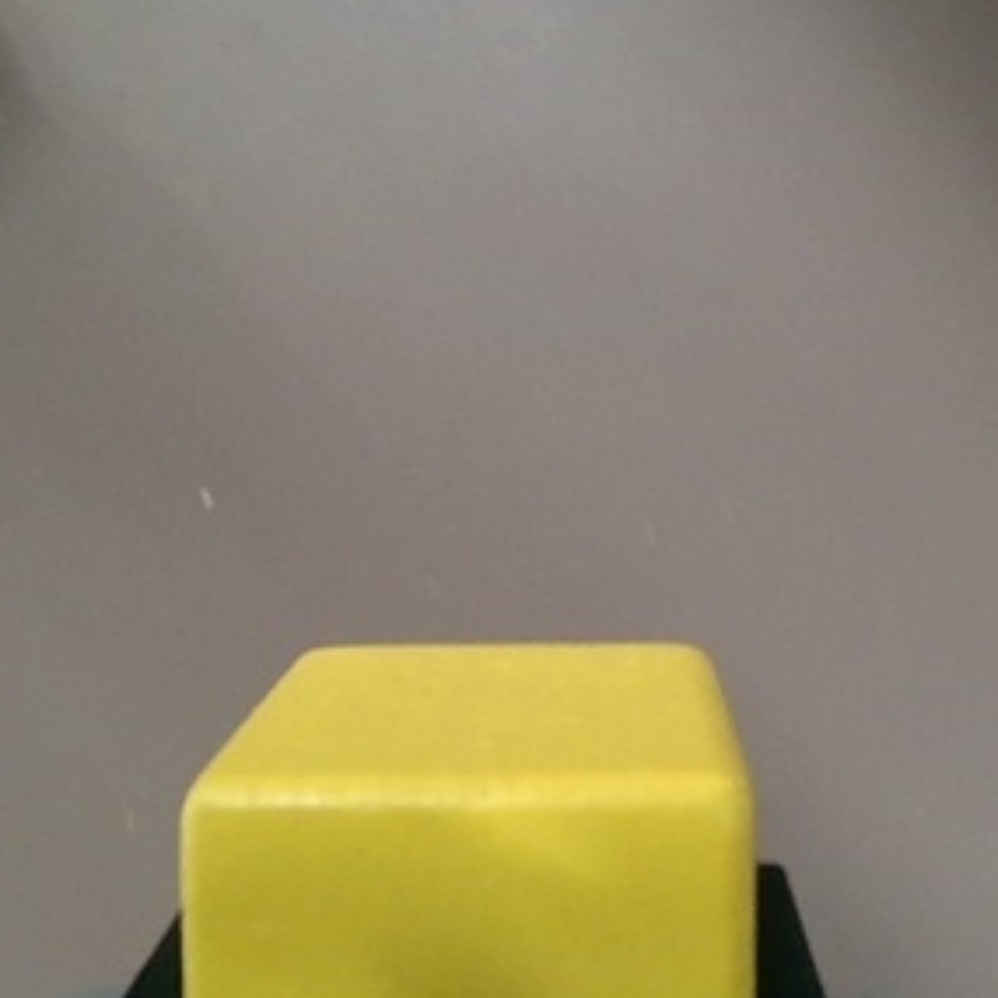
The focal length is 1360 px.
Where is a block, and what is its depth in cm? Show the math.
Position in the image: (467, 859)
Edges: (187, 961), (751, 961)
Apparent size = 751 − 187 = 564 px
Real size ≈ 5.0 cm
Depth = focal length × real size ÷ apparent size = 1360 × 5.0 ÷ 564 = 12.1 cm
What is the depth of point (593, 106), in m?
0.57
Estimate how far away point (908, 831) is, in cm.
57.9
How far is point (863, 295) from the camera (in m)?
0.57
